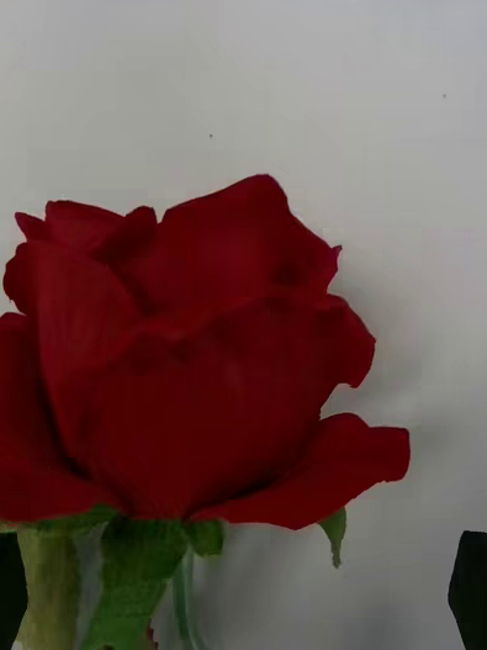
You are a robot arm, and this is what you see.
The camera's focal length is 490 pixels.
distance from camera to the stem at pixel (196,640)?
It's about 5.2 inches away.

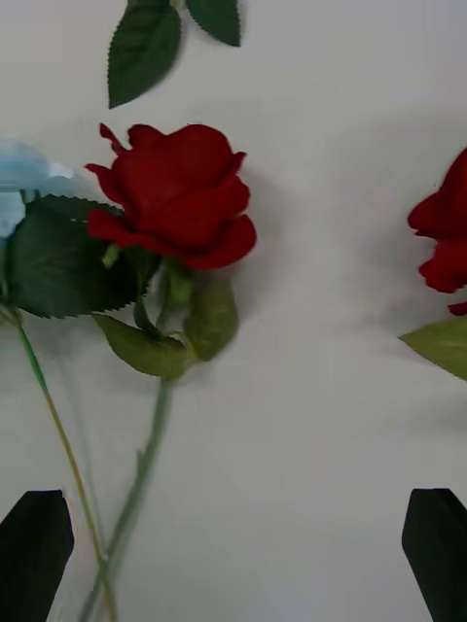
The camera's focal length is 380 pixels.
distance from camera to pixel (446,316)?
It's about 7.9 inches away.

